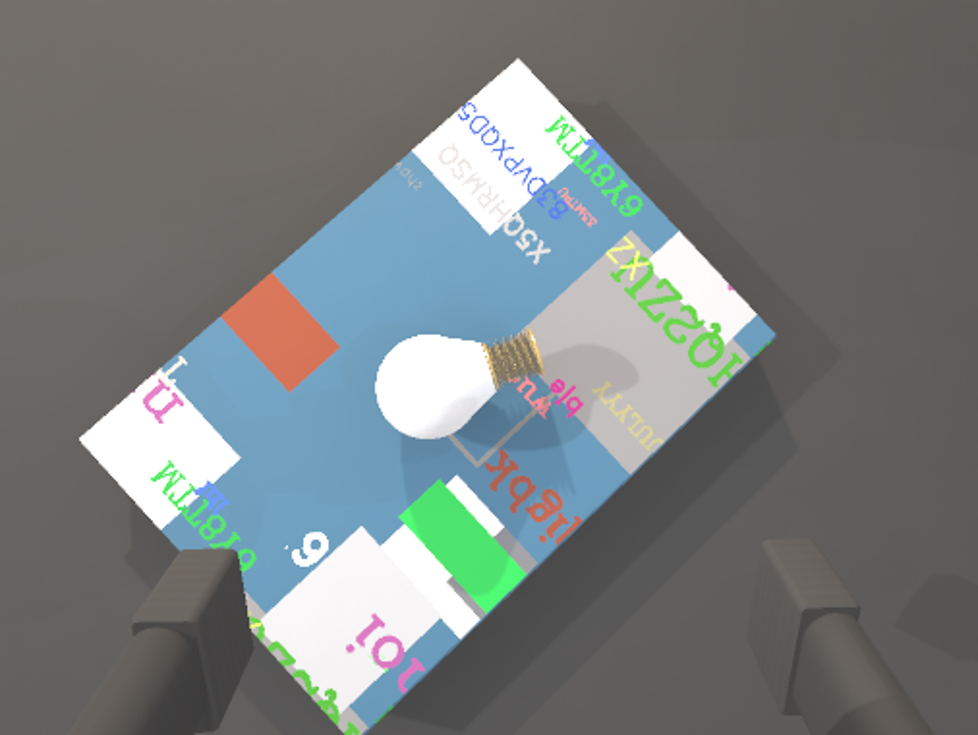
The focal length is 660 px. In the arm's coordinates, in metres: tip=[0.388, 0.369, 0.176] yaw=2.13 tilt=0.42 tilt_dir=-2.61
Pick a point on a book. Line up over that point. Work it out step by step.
Book: pixel (474, 503)
Going straight down, the gripper lands at: (499, 492)
Offset right in the image ≈ -0.009 m
Offset up in the image ≈ -0.004 m
Image right, in the arm's axes = (cos(yaw), sin(yaw)) = (cos(2.13), sin(2.13)) = (-0.531, 0.848)
Image up, in the arm's axes = (-sin(yaw), cos(yaw)) = (-0.848, -0.531)
Move = offset right × image right + offset up × image up = -0.009 × (-0.531, 0.848) + (-0.004) × (-0.848, -0.531) = (0.008, -0.006) m
New position = tip + move = (0.388, 0.369) + (0.008, -0.006) = (0.396, 0.363) m
Distance to move = √(0.008² + (-0.006)²) = 0.010 m
Lined up to begin with (within 0.02 m)? 0.010 < 0.02, so yes
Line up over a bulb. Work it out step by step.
Bulb: pixel (449, 380)
Going straight down, the gripper lands at: (499, 492)
Offset right in the image ≈ -0.016 m
Offset up in the image ≈ 0.039 m
Image right, in the arm's axes = (cos(yaw), sin(yaw)) = (cos(2.13), sin(2.13)) = (-0.531, 0.848)
Image up, in the arm's axes = (-sin(yaw), cos(yaw)) = (-0.848, -0.531)
Move = offset right × image right + offset up × image up = -0.016 × (-0.531, 0.848) + 0.039 × (-0.848, -0.531) = (-0.025, -0.034) m
New position = tip + move = (0.388, 0.369) + (-0.025, -0.034) = (0.363, 0.335) m
Distance to move = √((-0.025)² + (-0.034)²) = 0.042 m
Lined up to begin with (within 0.02 m)? 0.042 ≥ 0.02, so no
